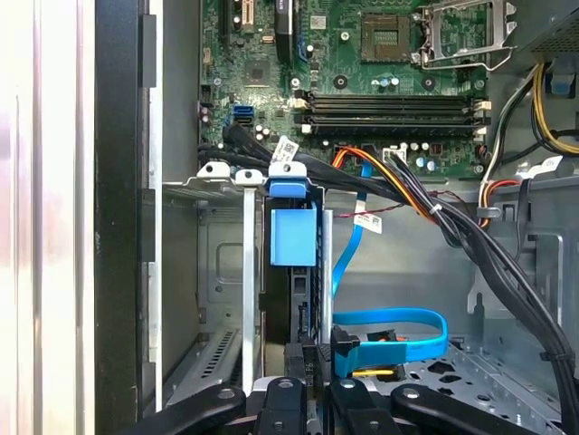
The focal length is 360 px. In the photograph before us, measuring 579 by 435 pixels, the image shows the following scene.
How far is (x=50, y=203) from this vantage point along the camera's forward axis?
1.075ft

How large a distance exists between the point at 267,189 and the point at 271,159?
74 millimetres

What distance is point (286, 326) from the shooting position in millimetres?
172

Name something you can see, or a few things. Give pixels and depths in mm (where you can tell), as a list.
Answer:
- drive cage (245,272): 170 mm
- blue data cable (398,315)
- disk (294,237): 166 mm

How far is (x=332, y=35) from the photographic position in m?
0.305

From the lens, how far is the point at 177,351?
9.52 inches

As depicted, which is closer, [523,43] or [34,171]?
[523,43]

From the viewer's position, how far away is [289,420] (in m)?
0.092

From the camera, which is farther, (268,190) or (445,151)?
(445,151)

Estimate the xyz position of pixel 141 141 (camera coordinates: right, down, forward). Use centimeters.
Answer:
(-6.3, -3.5, 15.4)

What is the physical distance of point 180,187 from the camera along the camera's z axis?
0.180 metres

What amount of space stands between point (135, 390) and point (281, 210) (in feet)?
0.328

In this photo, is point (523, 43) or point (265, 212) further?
point (523, 43)

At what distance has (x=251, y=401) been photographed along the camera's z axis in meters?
0.110

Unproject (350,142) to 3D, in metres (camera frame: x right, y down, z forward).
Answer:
(0.053, -0.067, 0.301)

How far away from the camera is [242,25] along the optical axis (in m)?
0.296

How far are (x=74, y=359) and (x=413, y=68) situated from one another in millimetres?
401

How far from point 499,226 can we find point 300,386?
0.229 meters
